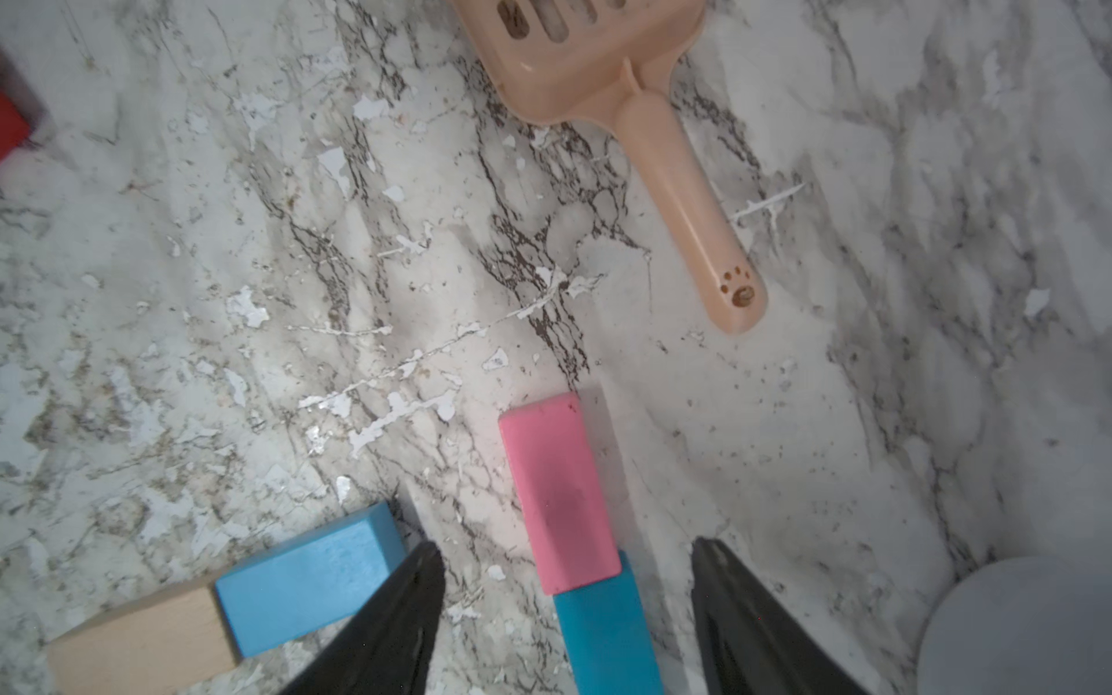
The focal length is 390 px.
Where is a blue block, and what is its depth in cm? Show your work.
Position in the image: (303, 585)
Edges: (296, 537), (332, 622)
Size in pixels = sqrt((332 - 296)^2 + (622 - 537)^2) = 92 px
Actual size ≈ 3.0 cm
Distance = focal length * actual size / size in pixels = 390 * 3.0 / 92 = 12.7 cm
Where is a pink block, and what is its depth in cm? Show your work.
Position in the image: (553, 471)
Edges: (536, 403), (583, 585)
Size in pixels = sqrt((583 - 536)^2 + (585 - 403)^2) = 188 px
Actual size ≈ 6.2 cm
Distance = focal length * actual size / size in pixels = 390 * 6.2 / 188 = 12.9 cm
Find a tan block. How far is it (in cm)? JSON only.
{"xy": [156, 645], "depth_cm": 13.5}
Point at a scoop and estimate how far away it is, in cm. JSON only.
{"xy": [577, 59], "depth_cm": 12.4}
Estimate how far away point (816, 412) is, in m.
0.152
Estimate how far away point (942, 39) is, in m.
0.151
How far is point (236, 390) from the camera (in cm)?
14.7
